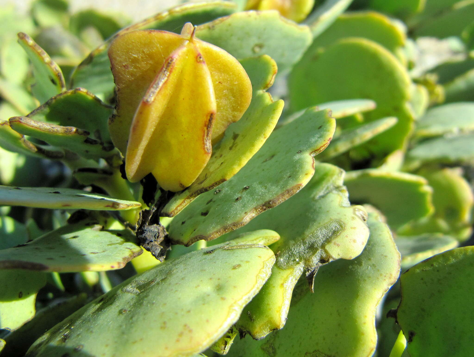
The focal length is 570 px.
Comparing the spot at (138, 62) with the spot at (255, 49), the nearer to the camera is the spot at (138, 62).
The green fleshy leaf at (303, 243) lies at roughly 7.4 centimeters from the camera.
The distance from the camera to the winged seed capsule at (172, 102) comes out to 6.5 centimeters.
